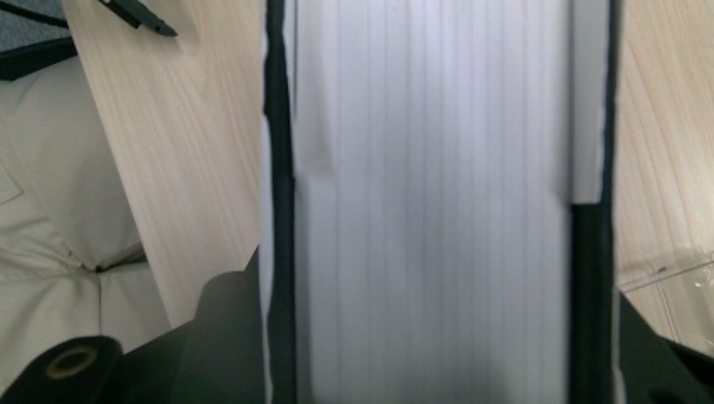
- I want to know how far point (324, 196) is from the camera. Roughly is fine.
- 58 mm
- Looking at this photo, is point (103, 120) farther from the camera than point (32, 167)?
- no
- How far away from the viewer does point (191, 88) sit? Roughly is fine.
- 245 mm
- Do you think point (22, 224) or point (207, 202) is closer to the camera?
- point (207, 202)
- What's the spatial distance between point (22, 224) and point (191, 88)? Roughly is fine.
- 199 mm
